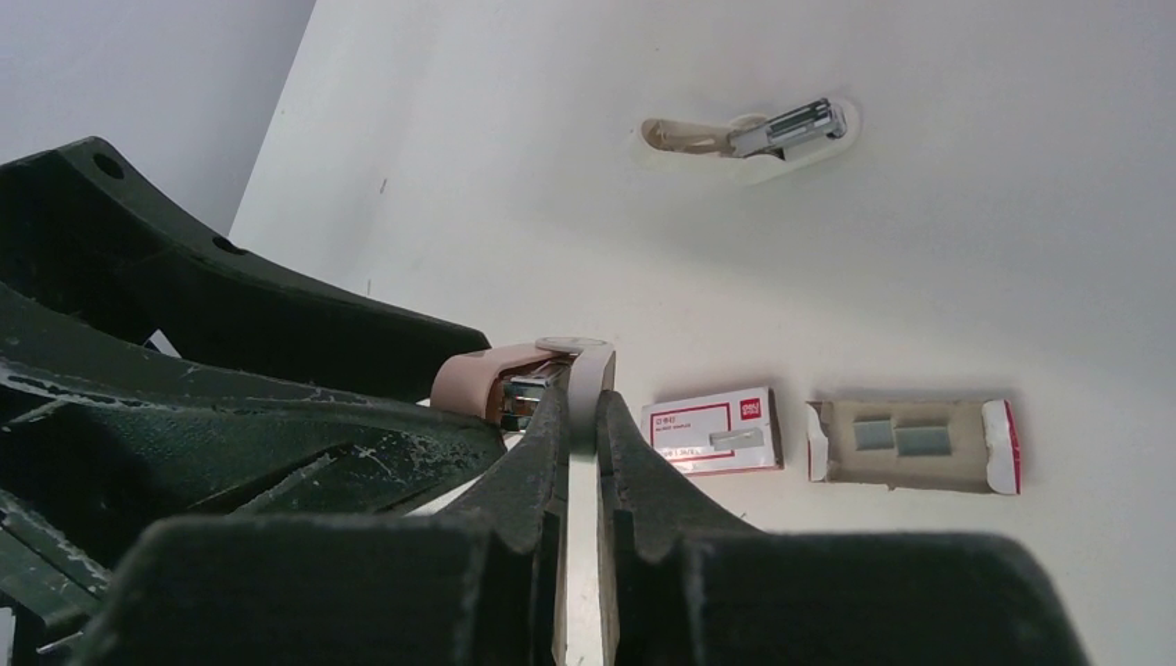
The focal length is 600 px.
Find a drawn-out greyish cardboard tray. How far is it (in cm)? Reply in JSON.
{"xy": [846, 469], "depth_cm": 26.7}
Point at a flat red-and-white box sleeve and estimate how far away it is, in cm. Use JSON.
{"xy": [680, 423], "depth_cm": 29.9}
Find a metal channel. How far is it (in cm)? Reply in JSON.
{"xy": [750, 132], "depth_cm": 30.5}
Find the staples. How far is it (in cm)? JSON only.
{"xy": [922, 441], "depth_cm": 25.3}
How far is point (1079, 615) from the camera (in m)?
0.22
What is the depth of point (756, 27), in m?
0.34
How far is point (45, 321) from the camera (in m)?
0.11
